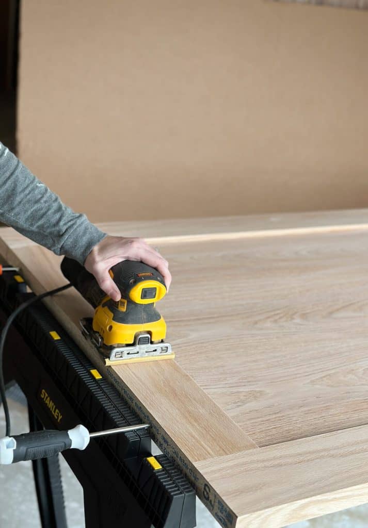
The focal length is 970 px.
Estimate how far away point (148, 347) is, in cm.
151.2
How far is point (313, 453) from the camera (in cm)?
130.9
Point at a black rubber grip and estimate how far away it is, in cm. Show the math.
Pixel: (40, 444)
Endpoints: (13, 451), (69, 439)
Span in pixels = sqrt((69 - 13)**2 + (451 - 439)**2) = 57 px
True span ~ 7.7 cm
Distance = focal length * true span / span in pixels = 970 * 7.7 / 57 = 131.0 cm
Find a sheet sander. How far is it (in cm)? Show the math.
Pixel: (125, 314)
Endpoints: (65, 257), (154, 359)
Span in pixels = sqrt((154 - 65)**2 + (359 - 257)**2) = 135 px
True span ~ 21.1 cm
Distance = focal length * true span / span in pixels = 970 * 21.1 / 135 = 151.6 cm
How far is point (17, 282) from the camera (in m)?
1.80
